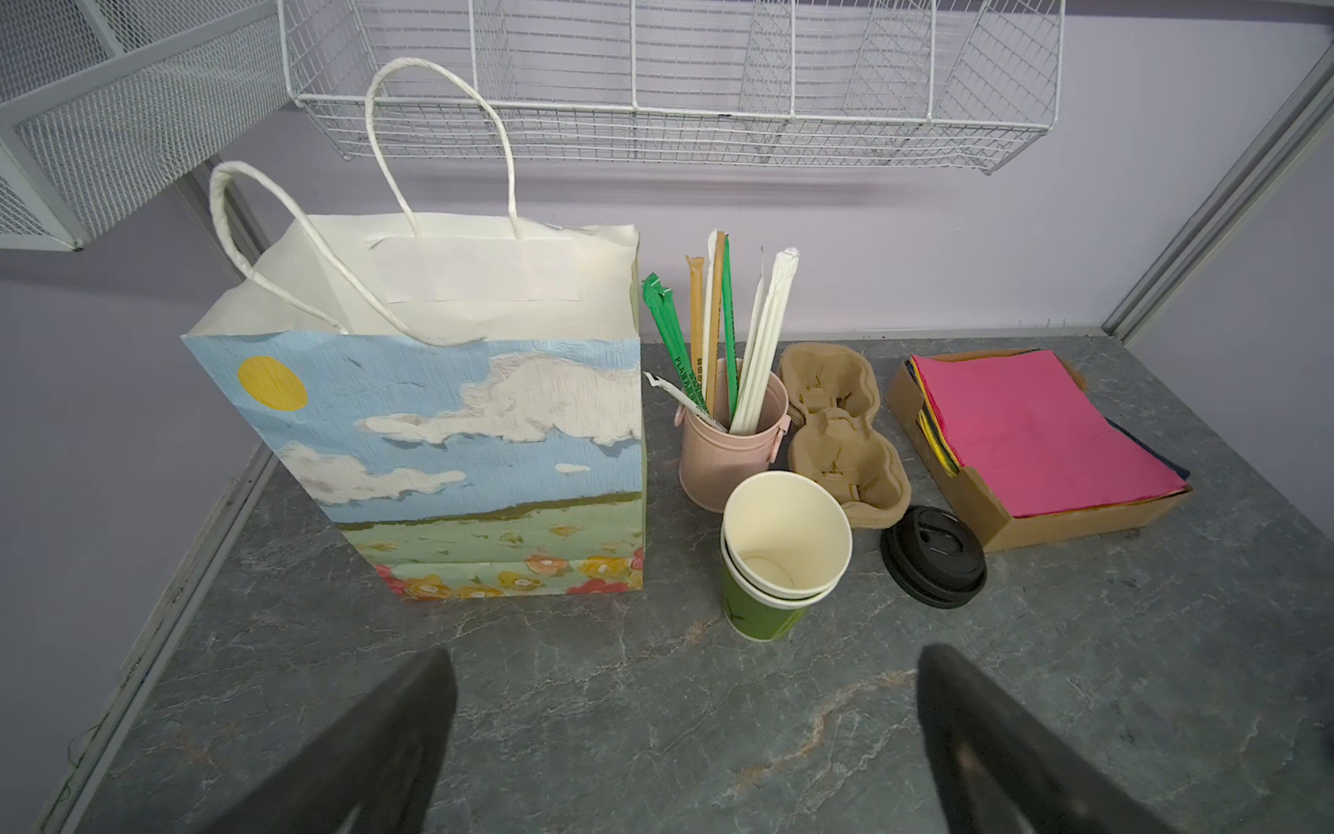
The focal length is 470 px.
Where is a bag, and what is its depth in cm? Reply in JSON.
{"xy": [419, 349], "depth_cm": 22.2}
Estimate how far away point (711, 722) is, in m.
0.359
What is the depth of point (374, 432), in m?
0.255
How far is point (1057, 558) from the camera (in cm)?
46.4
